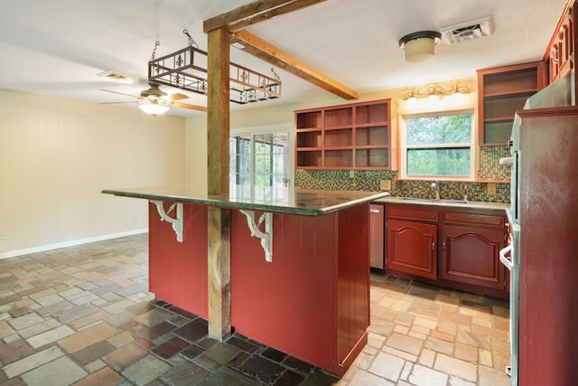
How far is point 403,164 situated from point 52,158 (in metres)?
5.17

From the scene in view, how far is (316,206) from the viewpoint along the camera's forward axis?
1.45 meters

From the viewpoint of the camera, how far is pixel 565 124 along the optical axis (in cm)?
141

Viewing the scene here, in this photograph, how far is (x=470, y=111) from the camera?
3.65 m

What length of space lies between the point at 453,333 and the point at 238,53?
10.1 feet

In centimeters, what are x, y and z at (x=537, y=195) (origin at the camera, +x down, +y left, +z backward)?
(1, -118, -146)

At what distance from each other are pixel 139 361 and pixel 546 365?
7.47 ft

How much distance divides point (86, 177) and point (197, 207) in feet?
12.2

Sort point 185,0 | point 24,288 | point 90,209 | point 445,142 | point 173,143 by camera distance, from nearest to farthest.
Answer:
1. point 185,0
2. point 24,288
3. point 445,142
4. point 90,209
5. point 173,143

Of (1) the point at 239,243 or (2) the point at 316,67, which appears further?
(2) the point at 316,67

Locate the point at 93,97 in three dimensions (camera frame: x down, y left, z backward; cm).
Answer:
(-145, 296, -467)

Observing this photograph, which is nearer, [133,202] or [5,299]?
[5,299]

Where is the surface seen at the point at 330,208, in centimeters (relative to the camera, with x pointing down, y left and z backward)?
(7, -19, -141)

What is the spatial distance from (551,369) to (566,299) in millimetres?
344

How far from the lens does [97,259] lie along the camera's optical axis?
4219mm

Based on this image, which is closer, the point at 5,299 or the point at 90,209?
the point at 5,299

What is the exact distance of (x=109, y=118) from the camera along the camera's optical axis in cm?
532

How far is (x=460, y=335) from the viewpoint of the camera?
91.9 inches

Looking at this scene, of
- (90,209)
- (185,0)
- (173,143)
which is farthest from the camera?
(173,143)

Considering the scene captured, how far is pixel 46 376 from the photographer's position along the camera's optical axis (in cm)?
184

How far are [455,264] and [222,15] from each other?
3127mm

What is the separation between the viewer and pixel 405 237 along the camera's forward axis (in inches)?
136

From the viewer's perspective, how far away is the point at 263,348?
2.15m
